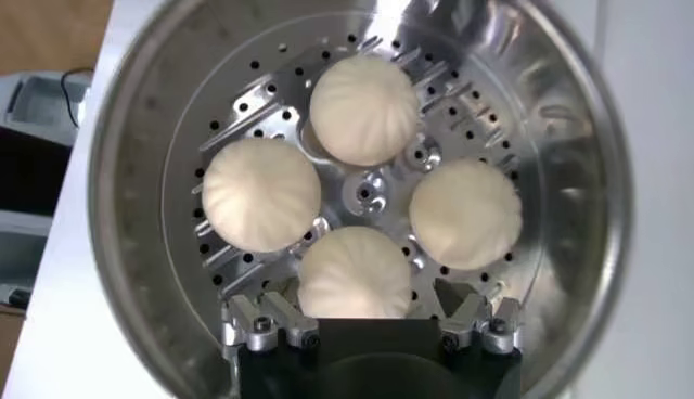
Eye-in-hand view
Can you tell how far the perforated floor at (369,194) is from the camera (m)? Answer in JSON. Answer: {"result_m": 0.264}
Tell me if pixel (459,23) is farther away than pixel (626,195). Answer in JSON. Answer: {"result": true}
How much distance lies between the perforated floor at (369,194) and pixel (388,176), point to point (m)? Answer in JSON. Answer: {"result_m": 0.020}
